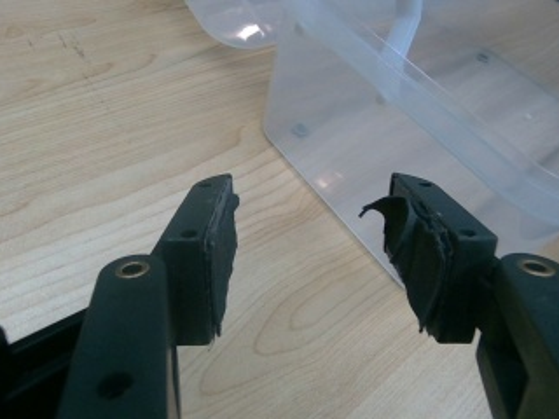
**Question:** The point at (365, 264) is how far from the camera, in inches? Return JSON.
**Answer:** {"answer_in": 8.6}

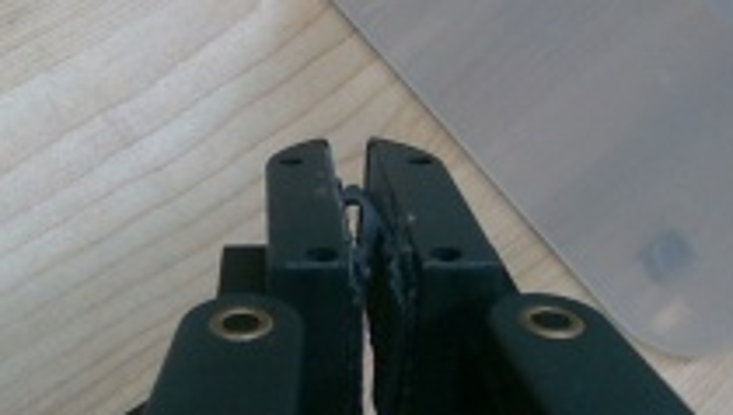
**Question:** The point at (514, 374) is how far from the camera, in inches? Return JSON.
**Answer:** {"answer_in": 2.8}

